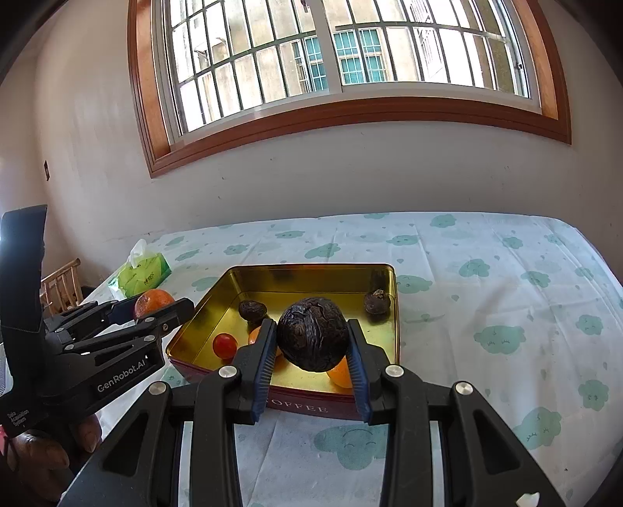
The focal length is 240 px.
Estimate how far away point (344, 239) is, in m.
0.473
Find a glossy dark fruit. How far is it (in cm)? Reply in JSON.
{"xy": [377, 302], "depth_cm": 27.8}
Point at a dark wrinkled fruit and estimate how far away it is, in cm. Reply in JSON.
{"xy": [312, 331], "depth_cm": 10.4}
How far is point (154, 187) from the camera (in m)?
0.830
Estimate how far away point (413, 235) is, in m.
0.437
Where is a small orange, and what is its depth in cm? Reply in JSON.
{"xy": [152, 300], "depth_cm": 15.9}
